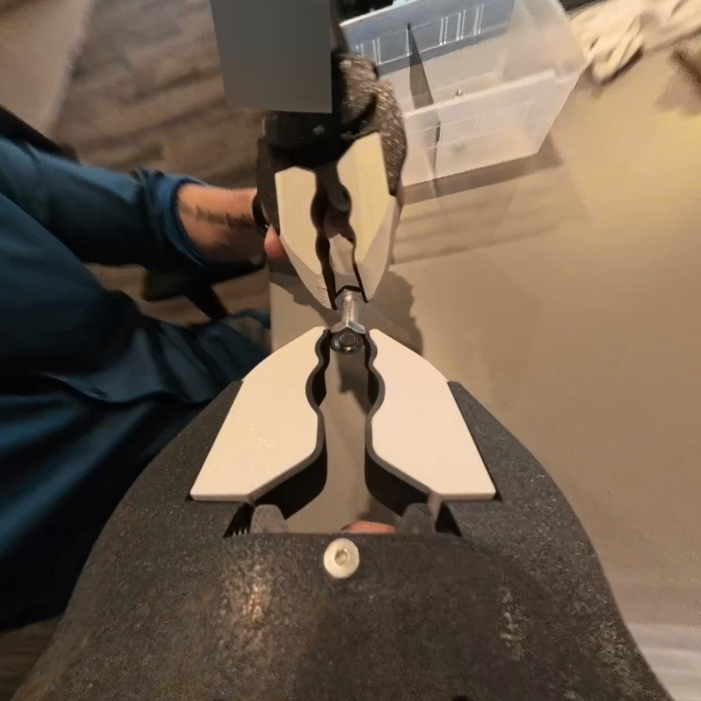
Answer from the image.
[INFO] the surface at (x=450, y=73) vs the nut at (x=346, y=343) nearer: the nut at (x=346, y=343)
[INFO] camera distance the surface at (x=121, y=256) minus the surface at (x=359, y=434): 9 cm
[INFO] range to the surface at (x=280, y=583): 5 cm
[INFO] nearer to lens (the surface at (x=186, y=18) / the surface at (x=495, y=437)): the surface at (x=495, y=437)
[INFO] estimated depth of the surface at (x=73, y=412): 29 cm
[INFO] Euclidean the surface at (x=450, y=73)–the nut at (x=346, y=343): 54 cm
